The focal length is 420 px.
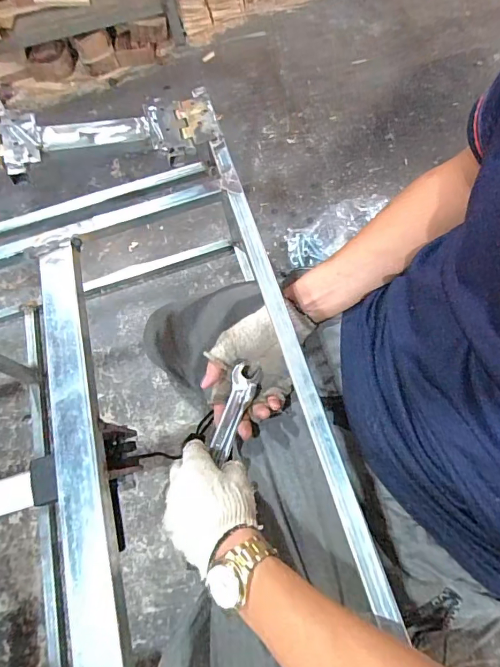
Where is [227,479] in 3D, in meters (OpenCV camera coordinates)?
(-0.022, 0.141, 0.434)

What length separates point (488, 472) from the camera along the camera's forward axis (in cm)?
34.1

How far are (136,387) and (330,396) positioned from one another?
435mm

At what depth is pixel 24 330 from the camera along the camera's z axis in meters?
0.86

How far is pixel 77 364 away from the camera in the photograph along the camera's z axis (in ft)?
1.41

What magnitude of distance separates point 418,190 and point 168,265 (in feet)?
1.81

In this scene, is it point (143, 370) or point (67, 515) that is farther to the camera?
point (143, 370)

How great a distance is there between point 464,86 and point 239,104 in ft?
1.72

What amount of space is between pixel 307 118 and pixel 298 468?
81.2 cm

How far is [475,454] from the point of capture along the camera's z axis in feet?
1.13

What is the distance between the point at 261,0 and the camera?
41.65 inches

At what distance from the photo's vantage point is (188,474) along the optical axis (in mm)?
439

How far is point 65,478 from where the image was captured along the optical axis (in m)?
0.39

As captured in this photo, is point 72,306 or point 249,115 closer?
point 72,306

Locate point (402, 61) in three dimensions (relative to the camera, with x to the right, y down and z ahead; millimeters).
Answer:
(369, -659, 950)

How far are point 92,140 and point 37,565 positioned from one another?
2.176 feet

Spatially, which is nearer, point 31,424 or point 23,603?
point 23,603

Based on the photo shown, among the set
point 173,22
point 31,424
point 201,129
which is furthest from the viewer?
point 173,22

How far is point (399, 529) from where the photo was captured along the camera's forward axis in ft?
1.33

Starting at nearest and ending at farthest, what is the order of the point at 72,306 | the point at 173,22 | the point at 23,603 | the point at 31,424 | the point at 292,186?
1. the point at 72,306
2. the point at 23,603
3. the point at 31,424
4. the point at 292,186
5. the point at 173,22

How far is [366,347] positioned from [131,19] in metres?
1.10

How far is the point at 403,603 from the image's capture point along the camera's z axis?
379 mm

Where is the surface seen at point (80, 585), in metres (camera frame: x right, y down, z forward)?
(-0.138, 0.201, 0.366)
